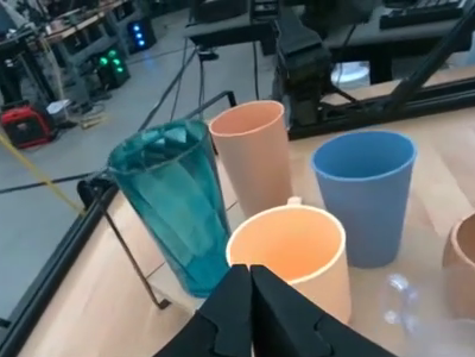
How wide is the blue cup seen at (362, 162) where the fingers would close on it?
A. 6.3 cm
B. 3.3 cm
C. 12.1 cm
A.

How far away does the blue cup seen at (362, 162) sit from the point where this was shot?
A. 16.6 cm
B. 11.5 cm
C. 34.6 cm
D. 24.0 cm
C.

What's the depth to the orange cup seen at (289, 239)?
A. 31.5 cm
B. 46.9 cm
A.

